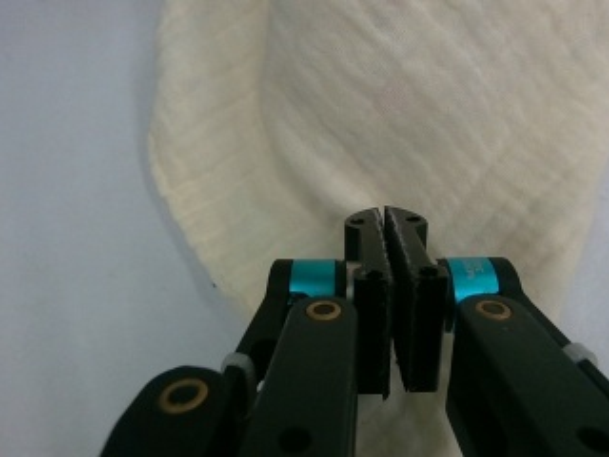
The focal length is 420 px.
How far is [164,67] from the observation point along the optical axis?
0.147 meters

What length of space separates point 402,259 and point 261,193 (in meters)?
0.058

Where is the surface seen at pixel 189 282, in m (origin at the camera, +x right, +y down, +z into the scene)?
(-0.031, 0.015, 0.116)

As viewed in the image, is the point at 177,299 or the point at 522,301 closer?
the point at 522,301

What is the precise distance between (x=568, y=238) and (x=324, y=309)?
0.264ft

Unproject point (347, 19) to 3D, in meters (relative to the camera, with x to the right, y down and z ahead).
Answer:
(0.014, -0.068, 0.134)

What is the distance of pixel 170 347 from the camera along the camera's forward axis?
0.363 ft

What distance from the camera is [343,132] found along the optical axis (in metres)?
0.112

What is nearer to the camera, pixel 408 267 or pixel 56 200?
pixel 408 267

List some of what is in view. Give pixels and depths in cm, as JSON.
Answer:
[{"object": "cloth", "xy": [412, 105], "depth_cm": 11.5}]

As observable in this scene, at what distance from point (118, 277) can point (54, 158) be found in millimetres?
49

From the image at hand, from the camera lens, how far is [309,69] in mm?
126

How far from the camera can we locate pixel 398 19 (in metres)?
0.136

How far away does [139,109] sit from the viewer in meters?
0.141

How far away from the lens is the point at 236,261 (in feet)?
0.384

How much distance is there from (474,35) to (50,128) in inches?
5.66

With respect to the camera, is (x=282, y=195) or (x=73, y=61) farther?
(x=73, y=61)

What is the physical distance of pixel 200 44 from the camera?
14.8cm
